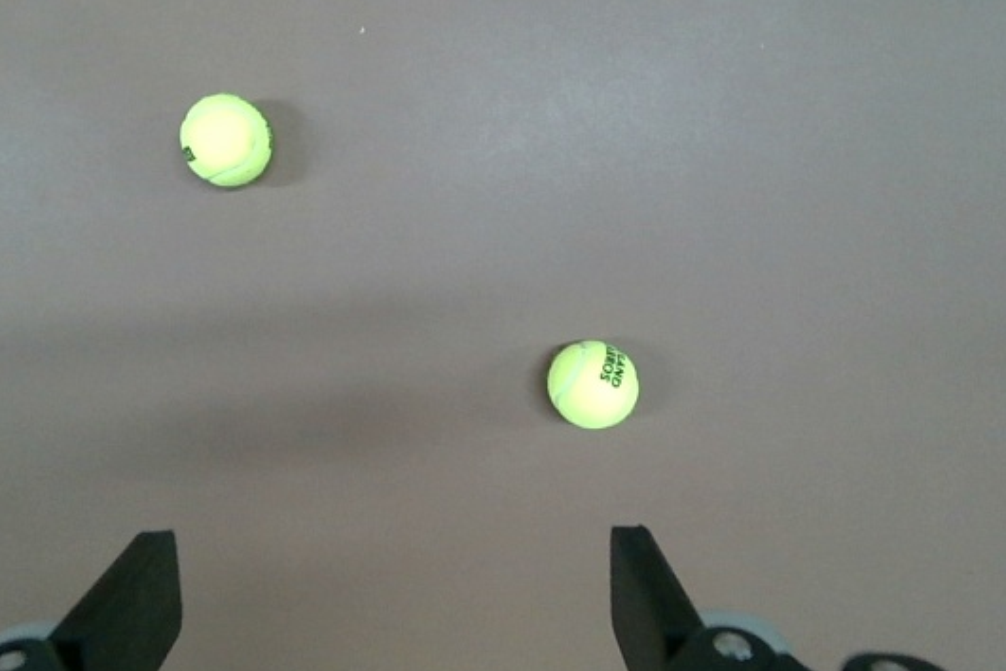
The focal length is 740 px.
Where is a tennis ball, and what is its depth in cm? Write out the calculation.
Location: (593, 376)
Opposite edges: (548, 384), (639, 384)
Size in the image = 639 - 548 = 91 px
Actual size ≈ 6.8 cm
Depth = focal length · actual size / size in the image = 740 · 6.8 / 91 = 55.3 cm
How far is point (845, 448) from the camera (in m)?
0.603
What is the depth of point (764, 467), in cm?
60.6
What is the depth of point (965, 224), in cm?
58.0
